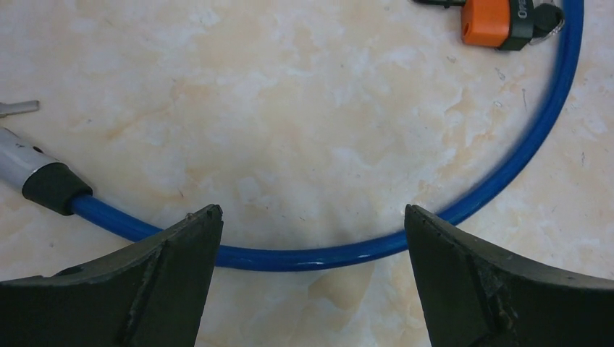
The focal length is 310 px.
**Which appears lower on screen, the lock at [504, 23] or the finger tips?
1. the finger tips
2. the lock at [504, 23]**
1.

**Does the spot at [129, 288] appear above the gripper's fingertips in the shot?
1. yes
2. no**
2.

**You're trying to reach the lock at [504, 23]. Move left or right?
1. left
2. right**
2.

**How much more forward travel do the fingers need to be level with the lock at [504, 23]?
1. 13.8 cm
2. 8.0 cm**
1.

